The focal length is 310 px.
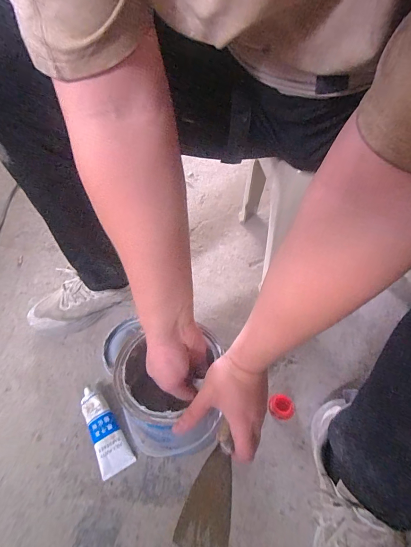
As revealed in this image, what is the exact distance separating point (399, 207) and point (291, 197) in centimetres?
35.2

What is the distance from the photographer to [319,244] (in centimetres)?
22.6

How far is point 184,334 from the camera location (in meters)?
0.382

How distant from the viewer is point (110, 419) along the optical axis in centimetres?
51.4

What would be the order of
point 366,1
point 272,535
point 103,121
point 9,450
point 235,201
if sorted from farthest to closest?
point 235,201 → point 9,450 → point 272,535 → point 103,121 → point 366,1

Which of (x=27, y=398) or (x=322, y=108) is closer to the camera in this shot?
(x=322, y=108)

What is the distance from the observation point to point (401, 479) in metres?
0.292

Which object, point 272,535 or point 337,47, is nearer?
point 337,47

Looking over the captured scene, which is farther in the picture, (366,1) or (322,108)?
(322,108)

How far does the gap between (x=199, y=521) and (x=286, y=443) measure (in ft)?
0.748

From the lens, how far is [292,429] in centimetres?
50.4

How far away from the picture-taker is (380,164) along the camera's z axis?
0.176m

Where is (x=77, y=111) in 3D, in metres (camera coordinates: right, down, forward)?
(-0.111, -0.140, 0.265)

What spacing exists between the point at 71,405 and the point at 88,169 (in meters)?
0.451

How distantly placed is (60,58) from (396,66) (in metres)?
0.226

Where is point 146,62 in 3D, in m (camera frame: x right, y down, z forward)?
(-0.048, -0.173, 0.251)

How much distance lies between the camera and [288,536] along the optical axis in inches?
16.37

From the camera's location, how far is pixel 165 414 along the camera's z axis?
0.385m

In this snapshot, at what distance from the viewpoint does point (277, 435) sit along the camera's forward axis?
1.643 ft

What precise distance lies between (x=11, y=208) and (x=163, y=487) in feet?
3.125

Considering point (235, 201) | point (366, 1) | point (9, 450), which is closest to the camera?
point (366, 1)

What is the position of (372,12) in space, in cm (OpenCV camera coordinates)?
(10.8, -16.9, 19.9)

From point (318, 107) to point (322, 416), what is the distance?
0.438 meters
